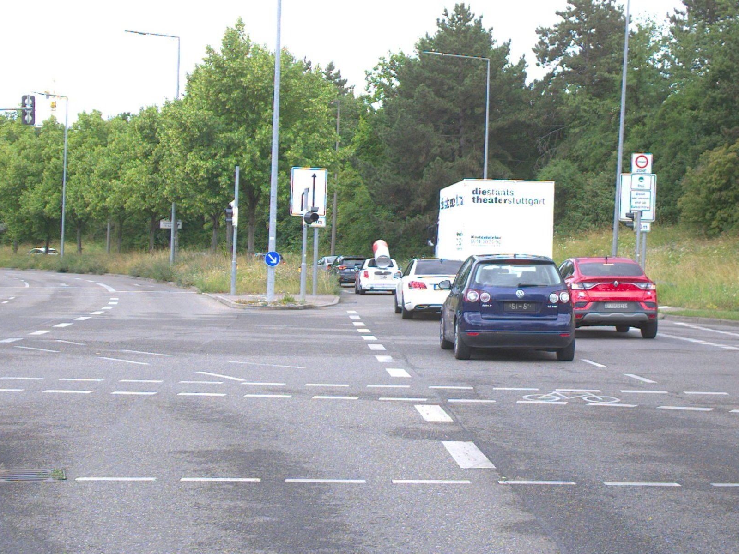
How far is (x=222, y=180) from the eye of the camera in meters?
61.1

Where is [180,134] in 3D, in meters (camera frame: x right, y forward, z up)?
(-8.31, 69.55, 6.23)

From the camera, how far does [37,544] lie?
8.06 meters

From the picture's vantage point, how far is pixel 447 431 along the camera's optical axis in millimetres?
13290

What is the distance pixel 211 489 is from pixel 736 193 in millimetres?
63905

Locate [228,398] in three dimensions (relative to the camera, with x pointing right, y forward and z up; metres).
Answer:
(-1.44, 16.11, -1.23)

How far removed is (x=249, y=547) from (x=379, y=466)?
309 cm

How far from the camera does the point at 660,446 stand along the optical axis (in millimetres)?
12551

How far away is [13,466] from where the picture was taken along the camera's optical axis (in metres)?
10.7

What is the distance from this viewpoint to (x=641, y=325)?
96.3 feet

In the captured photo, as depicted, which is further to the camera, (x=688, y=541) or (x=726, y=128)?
(x=726, y=128)

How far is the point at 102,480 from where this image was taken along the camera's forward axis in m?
10.2

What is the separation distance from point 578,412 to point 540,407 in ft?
1.92

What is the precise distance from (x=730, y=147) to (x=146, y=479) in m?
64.6

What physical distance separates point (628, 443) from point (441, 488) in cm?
307

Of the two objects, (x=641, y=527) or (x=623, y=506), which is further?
(x=623, y=506)

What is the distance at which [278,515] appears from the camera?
904 centimetres

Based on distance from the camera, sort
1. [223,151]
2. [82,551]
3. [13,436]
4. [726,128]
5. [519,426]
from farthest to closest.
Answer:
[726,128], [223,151], [519,426], [13,436], [82,551]

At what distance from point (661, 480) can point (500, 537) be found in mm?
2478

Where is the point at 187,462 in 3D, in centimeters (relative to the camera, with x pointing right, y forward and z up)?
(-128, 1109, -130)

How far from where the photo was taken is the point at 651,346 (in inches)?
1096

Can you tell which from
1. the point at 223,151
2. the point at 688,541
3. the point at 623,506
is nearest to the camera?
the point at 688,541

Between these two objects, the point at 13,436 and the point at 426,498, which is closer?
the point at 426,498
